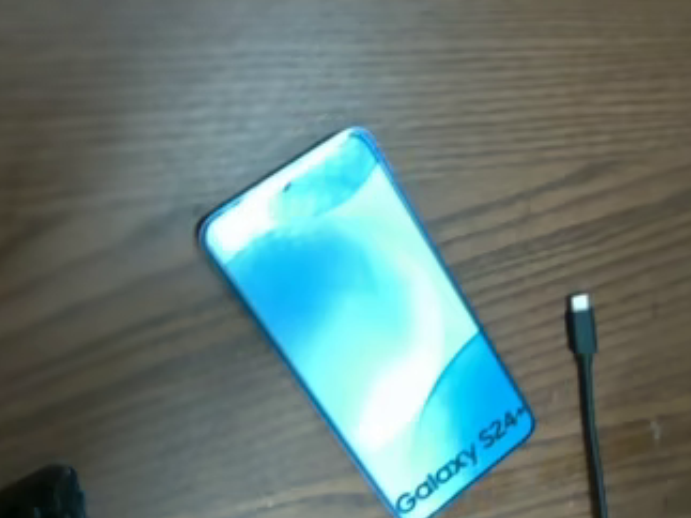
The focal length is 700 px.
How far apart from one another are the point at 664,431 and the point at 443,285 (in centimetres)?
15.2

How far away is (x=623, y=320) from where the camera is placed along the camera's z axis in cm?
32.2

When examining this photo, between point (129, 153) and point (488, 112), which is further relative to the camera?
point (488, 112)

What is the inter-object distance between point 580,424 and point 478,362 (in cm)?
7.2

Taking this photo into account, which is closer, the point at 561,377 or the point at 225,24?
the point at 225,24

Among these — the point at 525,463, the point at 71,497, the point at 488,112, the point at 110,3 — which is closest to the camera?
the point at 71,497

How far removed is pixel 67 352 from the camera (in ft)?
0.85

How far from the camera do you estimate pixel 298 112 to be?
27.2cm

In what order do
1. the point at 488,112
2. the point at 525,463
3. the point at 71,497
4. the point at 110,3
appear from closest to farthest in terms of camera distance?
the point at 71,497, the point at 110,3, the point at 488,112, the point at 525,463

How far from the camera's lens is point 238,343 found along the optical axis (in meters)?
0.28

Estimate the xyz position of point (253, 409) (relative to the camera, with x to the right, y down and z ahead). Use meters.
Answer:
(-0.035, 0.059, 0.280)

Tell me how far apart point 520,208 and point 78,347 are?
185 mm

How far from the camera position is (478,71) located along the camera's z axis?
28.9 centimetres

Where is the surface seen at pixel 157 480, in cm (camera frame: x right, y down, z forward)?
(-7.0, 8.4, 27.3)

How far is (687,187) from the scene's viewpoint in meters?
0.32

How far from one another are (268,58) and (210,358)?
11.6 centimetres

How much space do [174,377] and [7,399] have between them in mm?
55

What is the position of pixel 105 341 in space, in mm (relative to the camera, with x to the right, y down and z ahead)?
(-85, 30, 263)

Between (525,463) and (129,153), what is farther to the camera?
(525,463)

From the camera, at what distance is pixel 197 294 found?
0.27 m

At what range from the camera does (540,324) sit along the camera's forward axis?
310mm

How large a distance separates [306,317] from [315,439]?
2.11 inches

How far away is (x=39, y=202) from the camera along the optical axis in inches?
9.94
